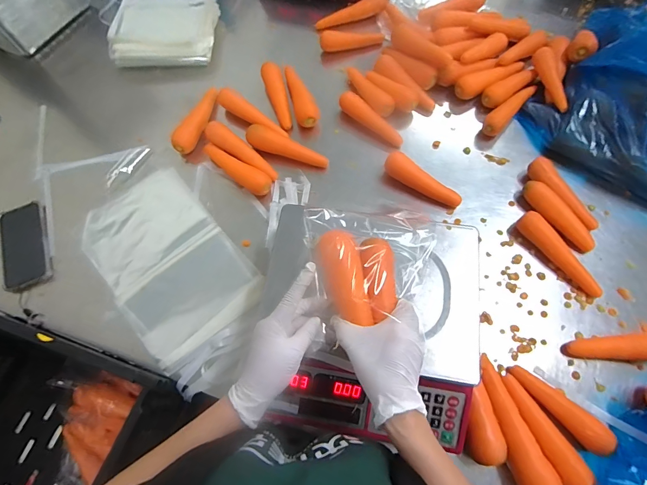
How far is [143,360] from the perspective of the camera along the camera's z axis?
563mm

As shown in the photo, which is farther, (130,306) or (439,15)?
(439,15)

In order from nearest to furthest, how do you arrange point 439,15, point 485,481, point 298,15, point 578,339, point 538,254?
point 485,481 → point 578,339 → point 538,254 → point 439,15 → point 298,15

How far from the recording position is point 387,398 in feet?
1.108

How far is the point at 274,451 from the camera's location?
33.0 centimetres

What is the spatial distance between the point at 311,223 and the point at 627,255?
0.575 metres

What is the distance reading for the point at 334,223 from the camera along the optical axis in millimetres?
445

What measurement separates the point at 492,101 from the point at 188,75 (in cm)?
69.3

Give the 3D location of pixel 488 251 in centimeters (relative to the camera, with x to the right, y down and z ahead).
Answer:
(28.7, 1.6, 60.8)

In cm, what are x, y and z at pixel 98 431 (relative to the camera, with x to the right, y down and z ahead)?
(-38.9, 32.7, 60.4)

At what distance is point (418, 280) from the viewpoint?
485mm

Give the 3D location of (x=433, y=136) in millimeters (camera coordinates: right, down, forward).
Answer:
(223, -215, 710)

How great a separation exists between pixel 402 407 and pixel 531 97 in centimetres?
71.2

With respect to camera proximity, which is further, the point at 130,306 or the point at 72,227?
the point at 72,227

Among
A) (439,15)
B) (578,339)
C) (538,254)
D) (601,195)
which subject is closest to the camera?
(578,339)

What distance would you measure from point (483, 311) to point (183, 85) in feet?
2.742

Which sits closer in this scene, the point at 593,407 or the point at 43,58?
the point at 593,407

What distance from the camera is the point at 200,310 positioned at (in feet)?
1.898

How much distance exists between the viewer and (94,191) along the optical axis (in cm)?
67.4

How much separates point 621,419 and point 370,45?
84.6 centimetres

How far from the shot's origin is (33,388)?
719 millimetres

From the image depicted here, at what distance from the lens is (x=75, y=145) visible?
79.6cm

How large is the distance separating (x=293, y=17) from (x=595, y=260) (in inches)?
34.67
